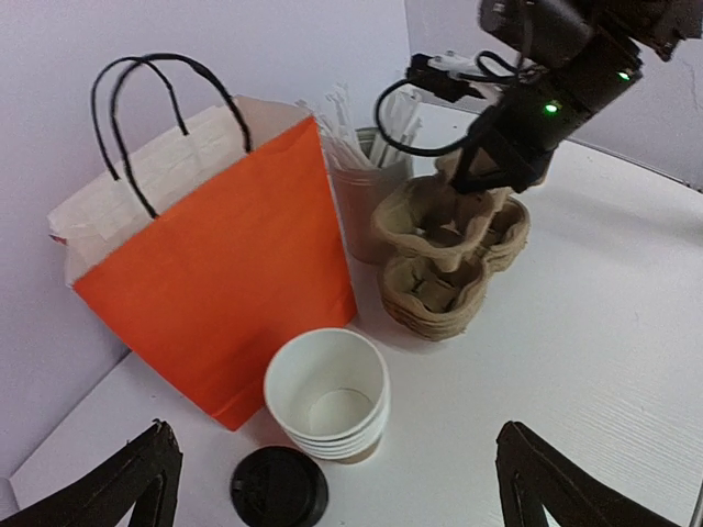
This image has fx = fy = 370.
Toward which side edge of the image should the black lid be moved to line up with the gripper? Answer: Right.
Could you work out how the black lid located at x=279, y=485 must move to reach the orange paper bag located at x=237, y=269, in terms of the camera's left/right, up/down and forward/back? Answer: Left by 2.3 centimetres / up by 19.8 centimetres / back by 1.5 centimetres.
